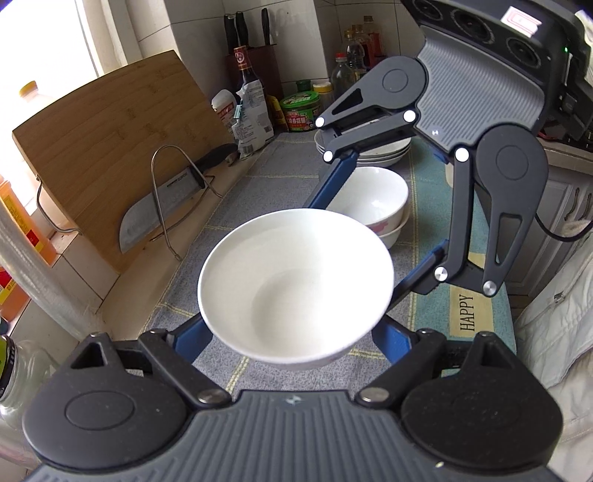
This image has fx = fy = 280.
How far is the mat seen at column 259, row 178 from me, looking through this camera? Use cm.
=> 51 centimeters
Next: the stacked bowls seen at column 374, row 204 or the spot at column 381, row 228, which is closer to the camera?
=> the spot at column 381, row 228
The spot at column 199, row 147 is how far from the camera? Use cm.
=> 45 centimeters
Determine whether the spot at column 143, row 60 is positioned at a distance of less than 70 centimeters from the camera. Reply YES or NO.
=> YES
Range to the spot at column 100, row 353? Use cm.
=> 8 centimeters
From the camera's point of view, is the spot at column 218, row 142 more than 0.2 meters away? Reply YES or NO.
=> YES
